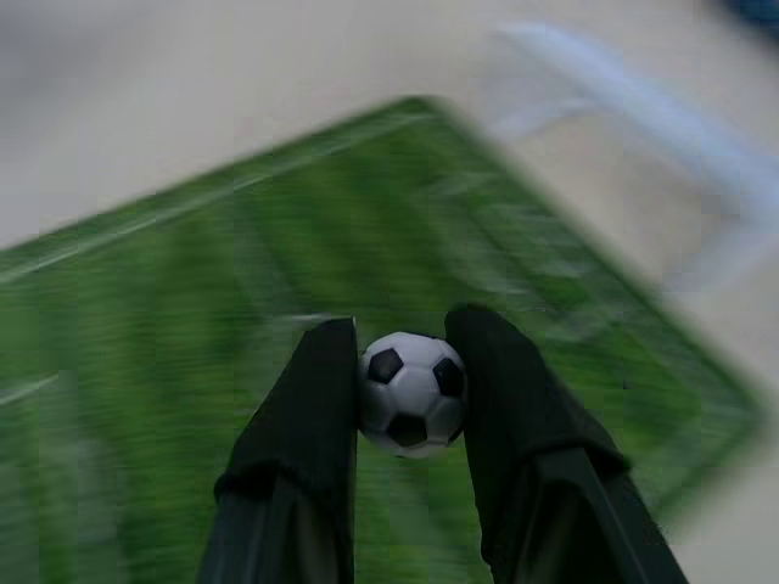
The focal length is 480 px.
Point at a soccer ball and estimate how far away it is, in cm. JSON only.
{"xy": [412, 374], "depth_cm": 8.1}
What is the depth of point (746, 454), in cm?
14.5
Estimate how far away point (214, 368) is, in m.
0.160
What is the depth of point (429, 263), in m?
0.186
